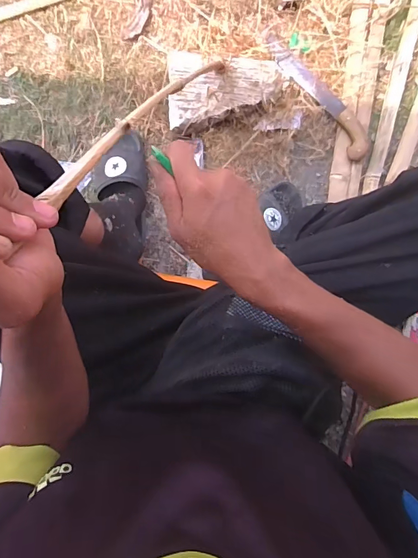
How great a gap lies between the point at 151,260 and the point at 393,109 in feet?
1.870

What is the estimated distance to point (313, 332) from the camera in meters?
0.329

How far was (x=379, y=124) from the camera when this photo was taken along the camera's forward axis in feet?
2.470

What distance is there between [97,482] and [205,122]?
63.2cm

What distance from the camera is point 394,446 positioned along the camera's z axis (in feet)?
0.986

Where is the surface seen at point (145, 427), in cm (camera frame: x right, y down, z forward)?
(-6.2, 14.4, 36.9)

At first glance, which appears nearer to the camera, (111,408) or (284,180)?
(111,408)

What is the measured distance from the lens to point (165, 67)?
29.45 inches

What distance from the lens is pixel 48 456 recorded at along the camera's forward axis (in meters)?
0.330

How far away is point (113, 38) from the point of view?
0.749 m

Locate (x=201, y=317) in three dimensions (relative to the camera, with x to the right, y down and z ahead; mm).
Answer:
(-8, 43, 423)

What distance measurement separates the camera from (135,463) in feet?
1.024

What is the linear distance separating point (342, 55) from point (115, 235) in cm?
57.9

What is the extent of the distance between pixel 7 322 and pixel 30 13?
2.791 feet

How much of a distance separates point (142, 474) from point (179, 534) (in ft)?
0.225

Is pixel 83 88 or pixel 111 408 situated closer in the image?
pixel 111 408

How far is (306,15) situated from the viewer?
750mm

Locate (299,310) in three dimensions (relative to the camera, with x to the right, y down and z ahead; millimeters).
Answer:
(76, 27, 321)

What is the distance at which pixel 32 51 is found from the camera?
30.20 inches

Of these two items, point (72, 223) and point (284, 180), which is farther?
point (284, 180)

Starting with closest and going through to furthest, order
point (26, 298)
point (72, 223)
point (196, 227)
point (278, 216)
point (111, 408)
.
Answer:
point (26, 298) → point (196, 227) → point (111, 408) → point (72, 223) → point (278, 216)

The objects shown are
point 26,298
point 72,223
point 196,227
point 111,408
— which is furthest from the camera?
point 72,223

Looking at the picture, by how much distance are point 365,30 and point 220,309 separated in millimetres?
676
